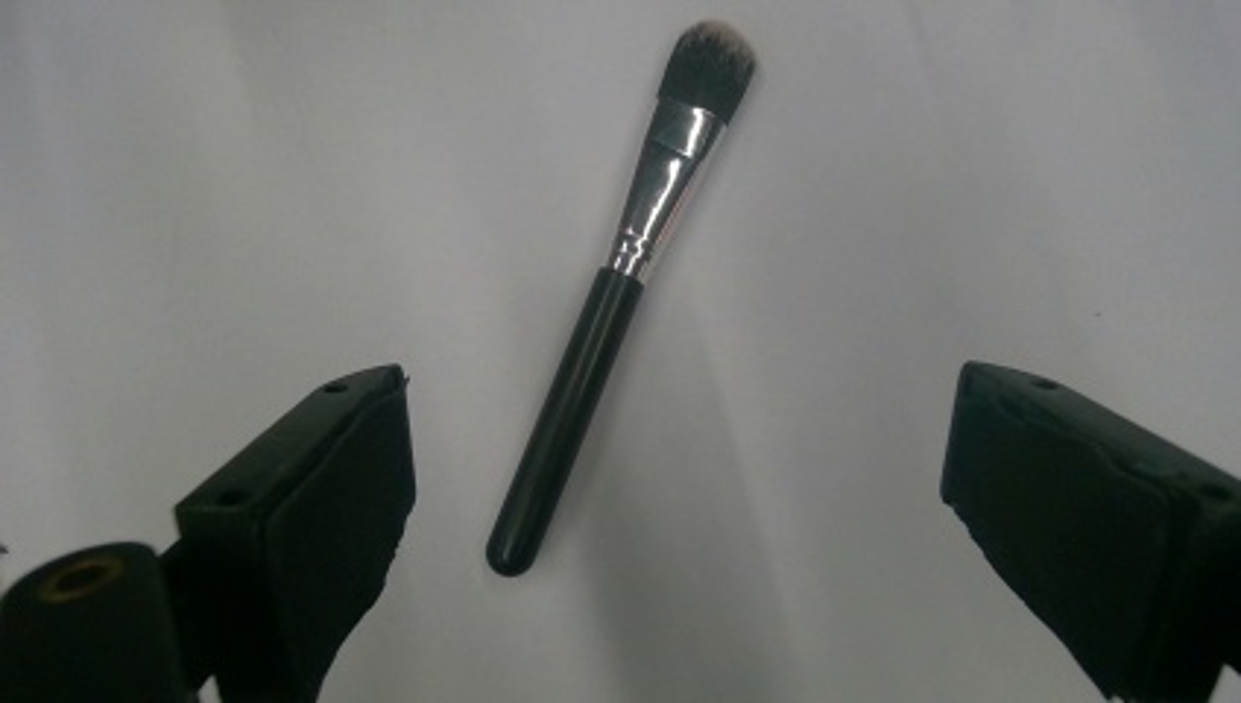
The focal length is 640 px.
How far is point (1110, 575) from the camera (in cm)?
6.6
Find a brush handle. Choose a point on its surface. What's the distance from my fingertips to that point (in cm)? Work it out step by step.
Where the fingertips would meet: at (669, 388), depth ~ 11.2 cm
Brush handle: at (580, 382), depth ~ 15.0 cm
Ahead = object depth - fingertip depth = 15.0 - 11.2 = 3.8 cm
Right of the fingertips ~ -1.8 cm
Down from the fingertips ~ 0.1 cm
Distance = sqrt(ahead**2 + right**2 + down**2) = sqrt(3.8**2 + (-1.8)**2 + 0.1**2) = 4.2 cm
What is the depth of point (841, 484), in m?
0.156
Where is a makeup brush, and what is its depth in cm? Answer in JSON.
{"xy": [709, 71], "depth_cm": 15.7}
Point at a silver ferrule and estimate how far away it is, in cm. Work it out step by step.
Position in the image: (683, 136)
Opposite edges: (626, 272), (694, 110)
Size in pixels = sqrt((694 - 626)**2 + (272 - 110)**2) = 176 px
Physical size ~ 4.4 cm
Depth = focal length * physical size / size in pixels = 640 * 4.4 / 176 = 16.0 cm
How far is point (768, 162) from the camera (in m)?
0.163
